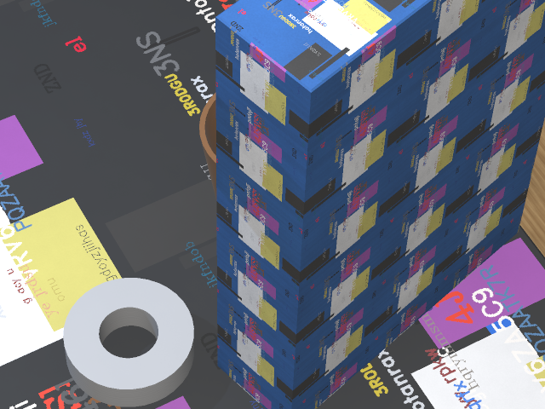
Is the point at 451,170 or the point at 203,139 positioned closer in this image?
the point at 451,170

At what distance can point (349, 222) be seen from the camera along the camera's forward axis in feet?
2.782

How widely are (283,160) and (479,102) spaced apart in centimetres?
13.4

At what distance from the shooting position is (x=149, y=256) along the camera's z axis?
1.029 m

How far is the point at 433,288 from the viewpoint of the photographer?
0.995 metres

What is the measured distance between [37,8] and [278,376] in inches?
12.87

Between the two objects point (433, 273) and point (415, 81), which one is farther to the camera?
point (433, 273)

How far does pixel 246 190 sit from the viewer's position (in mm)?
831

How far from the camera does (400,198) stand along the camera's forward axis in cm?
87.7

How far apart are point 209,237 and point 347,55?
0.312 m

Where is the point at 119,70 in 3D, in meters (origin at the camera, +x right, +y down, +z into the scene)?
(-0.093, -0.082, 1.108)

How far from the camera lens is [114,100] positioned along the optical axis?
1094mm

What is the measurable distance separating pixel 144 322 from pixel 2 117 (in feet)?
0.565

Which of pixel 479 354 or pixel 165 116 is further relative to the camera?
pixel 165 116

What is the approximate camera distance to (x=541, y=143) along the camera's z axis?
6.627 ft

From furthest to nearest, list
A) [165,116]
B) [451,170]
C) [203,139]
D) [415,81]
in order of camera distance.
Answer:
[165,116] → [203,139] → [451,170] → [415,81]

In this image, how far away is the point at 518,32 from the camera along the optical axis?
0.857 meters

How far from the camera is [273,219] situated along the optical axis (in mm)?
828

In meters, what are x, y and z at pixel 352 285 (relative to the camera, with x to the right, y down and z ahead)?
(0.040, 0.040, 0.902)

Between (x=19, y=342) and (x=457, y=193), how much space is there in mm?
255

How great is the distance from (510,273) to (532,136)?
100 mm

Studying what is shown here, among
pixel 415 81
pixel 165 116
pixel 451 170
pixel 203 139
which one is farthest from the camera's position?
pixel 165 116

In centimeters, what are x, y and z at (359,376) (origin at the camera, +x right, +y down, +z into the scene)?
(4.7, 9.3, 98.7)
